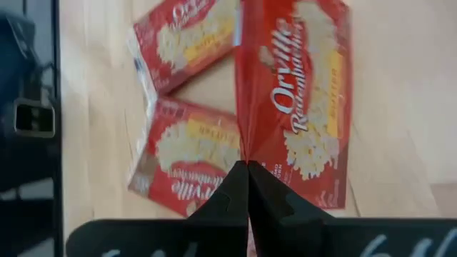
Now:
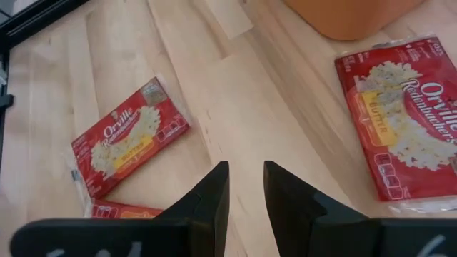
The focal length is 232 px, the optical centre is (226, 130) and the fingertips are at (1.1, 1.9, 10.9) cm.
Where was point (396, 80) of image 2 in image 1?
out of view
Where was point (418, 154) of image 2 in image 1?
out of view
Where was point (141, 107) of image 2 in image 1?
out of view
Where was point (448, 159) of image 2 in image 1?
out of view
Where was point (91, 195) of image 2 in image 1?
[156, 90]
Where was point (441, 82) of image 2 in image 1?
out of view
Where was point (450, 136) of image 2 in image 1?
out of view
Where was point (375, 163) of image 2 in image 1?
out of view
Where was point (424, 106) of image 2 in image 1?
out of view
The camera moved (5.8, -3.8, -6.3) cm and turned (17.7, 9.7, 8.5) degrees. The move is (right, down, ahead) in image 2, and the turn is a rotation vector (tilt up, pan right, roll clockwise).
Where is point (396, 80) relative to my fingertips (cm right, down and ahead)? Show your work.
Match in image 1: out of view, so can't triangulate
Estimated depth ≈ 23.9 cm
Right of the camera ≈ 17.8 cm
Down from the camera ≈ -5.2 cm
Offset = (right, down, depth) − fingertips = (17.8, -5.2, 23.9) − (1.1, 1.9, 10.9) = (16.7, -7.1, 13.0) cm
Between the fingers? no
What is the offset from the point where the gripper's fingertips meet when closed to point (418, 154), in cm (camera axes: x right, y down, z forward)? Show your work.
Match in image 1: out of view, so can't triangulate
Estimated depth ≈ 20.9 cm
Right of the camera ≈ 17.6 cm
Down from the camera ≈ 2.2 cm
Offset = (right, down, depth) − fingertips = (17.6, 2.2, 20.9) − (1.1, 1.9, 10.9) = (16.5, 0.3, 10.0) cm
Between the fingers? no
